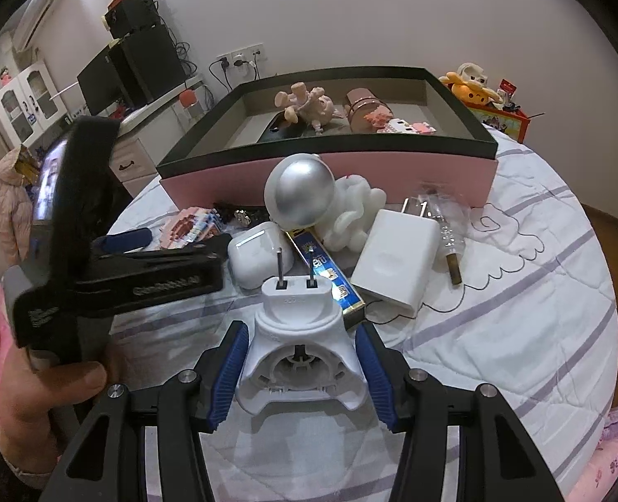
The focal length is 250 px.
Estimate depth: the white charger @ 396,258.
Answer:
13.1 centimetres.
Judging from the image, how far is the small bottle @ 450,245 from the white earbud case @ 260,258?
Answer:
12.2 centimetres.
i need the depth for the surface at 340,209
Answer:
14.7 centimetres.
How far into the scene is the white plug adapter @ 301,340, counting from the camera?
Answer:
8.7 centimetres.
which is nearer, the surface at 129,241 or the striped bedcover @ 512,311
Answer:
The striped bedcover @ 512,311.
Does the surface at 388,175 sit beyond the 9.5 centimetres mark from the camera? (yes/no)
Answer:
Yes.
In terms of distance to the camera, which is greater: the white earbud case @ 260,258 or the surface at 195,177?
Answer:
The surface at 195,177.
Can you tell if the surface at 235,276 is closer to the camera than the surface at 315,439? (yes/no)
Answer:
No.
